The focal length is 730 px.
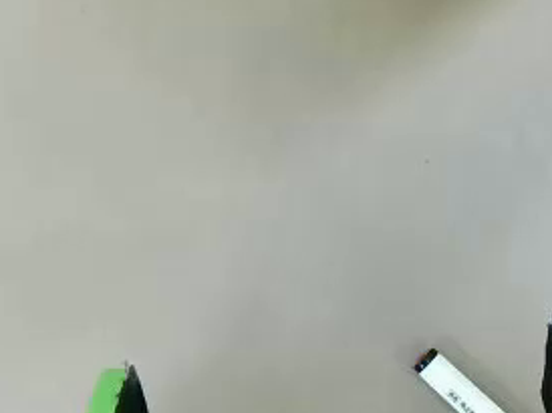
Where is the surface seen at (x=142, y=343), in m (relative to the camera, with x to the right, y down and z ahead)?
(-0.049, 0.051, 0.263)

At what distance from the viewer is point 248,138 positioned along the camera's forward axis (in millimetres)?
257

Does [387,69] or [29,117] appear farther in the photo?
[29,117]

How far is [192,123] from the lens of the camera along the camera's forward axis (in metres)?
0.262

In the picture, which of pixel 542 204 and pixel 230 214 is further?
pixel 230 214

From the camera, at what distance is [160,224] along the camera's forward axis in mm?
263

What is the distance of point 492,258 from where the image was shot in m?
0.237

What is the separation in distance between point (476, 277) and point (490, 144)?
45mm

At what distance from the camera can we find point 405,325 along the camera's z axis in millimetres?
243

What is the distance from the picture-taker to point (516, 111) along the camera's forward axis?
0.237m

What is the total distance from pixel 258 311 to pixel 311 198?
0.043 meters

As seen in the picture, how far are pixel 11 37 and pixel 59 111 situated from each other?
0.134 feet

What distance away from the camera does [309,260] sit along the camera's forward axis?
0.823 ft

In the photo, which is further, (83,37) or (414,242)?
(83,37)

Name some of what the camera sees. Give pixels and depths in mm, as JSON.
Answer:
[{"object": "tan table", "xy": [105, 146], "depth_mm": 269}]

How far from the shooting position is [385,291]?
0.245m

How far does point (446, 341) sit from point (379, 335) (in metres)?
0.023

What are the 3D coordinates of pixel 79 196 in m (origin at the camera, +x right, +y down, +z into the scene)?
(-0.075, -0.003, 0.271)
